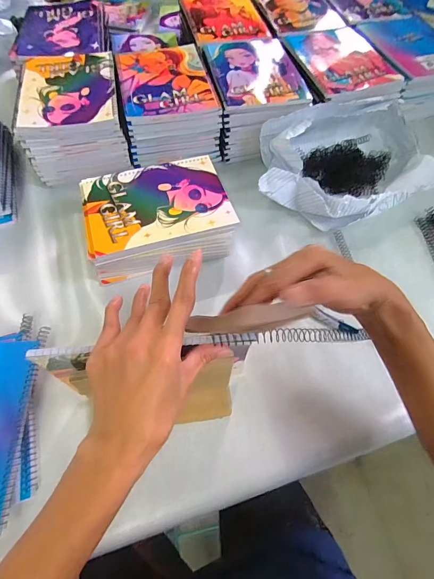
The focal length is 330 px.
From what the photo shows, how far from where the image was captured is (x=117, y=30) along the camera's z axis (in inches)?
32.60

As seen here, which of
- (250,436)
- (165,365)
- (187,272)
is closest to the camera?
(165,365)

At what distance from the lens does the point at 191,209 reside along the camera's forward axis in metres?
0.47

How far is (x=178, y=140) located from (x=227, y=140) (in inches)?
3.46

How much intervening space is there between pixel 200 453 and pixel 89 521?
0.17m

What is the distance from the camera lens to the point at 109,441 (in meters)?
0.23

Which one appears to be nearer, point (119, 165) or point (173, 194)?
point (173, 194)

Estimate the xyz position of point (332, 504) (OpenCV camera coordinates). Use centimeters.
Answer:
(38.6, 72.2, 111.3)

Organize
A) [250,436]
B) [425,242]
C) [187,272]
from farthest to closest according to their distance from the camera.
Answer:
1. [425,242]
2. [250,436]
3. [187,272]

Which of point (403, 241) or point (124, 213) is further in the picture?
point (403, 241)

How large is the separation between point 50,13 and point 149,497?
34.96 inches

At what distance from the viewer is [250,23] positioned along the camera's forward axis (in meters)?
0.68

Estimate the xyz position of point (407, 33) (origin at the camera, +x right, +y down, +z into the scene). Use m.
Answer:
(0.385, -0.516, 0.669)

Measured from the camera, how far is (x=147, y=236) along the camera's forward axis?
445 millimetres

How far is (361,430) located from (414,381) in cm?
12.5

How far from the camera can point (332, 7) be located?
725 millimetres

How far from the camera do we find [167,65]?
23.36 inches

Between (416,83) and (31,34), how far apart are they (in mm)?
735

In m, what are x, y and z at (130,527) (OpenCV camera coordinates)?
(-0.089, 0.244, 0.340)

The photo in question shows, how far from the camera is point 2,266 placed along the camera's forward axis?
1.665 feet

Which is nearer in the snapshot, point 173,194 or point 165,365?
point 165,365

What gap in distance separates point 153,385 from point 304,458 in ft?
0.79

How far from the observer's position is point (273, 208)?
0.58m
